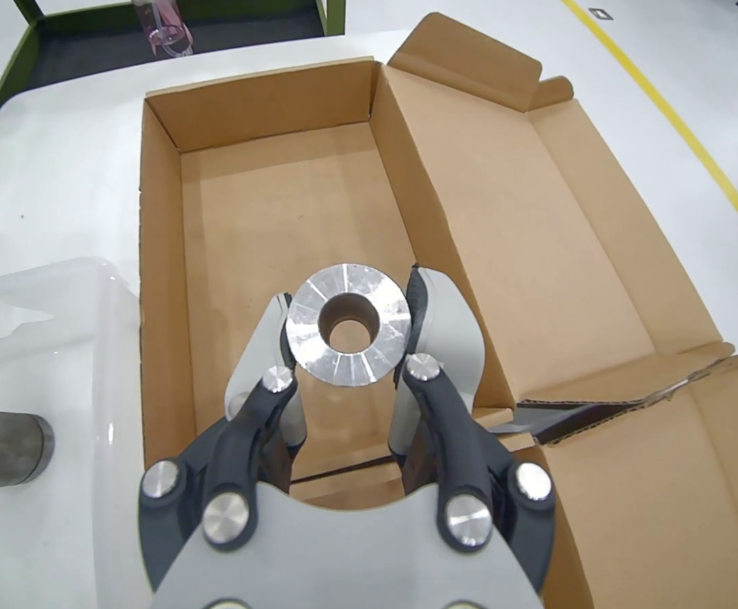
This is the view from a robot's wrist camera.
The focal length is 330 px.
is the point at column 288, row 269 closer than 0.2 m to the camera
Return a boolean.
False
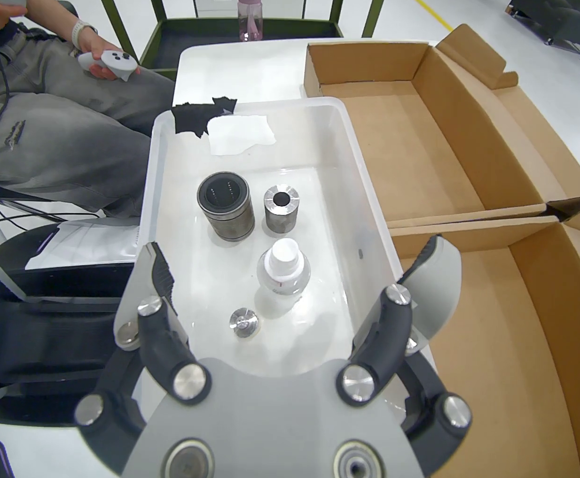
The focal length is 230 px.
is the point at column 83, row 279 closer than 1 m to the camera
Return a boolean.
True
